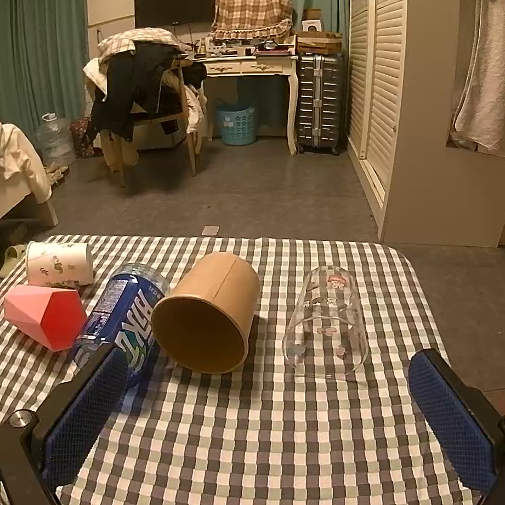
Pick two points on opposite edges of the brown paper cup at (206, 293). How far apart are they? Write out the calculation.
True size ≈ 11.4 cm
Edge pixels: (192, 369), (215, 252)
Size in pixels = sqrt((215 - 192)^2 + (369 - 252)^2) = 119 px
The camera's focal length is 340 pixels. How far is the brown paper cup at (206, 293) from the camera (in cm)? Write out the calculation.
Distance = focal length * true size / size in pixels = 340 * 11.4 / 119 = 32.6 cm
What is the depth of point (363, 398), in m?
0.275
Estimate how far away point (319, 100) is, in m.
2.157
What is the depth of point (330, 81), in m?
2.086
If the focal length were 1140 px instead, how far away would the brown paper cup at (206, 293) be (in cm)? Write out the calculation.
Distance = focal length * true size / size in pixels = 1140 * 11.4 / 119 = 109.2 cm
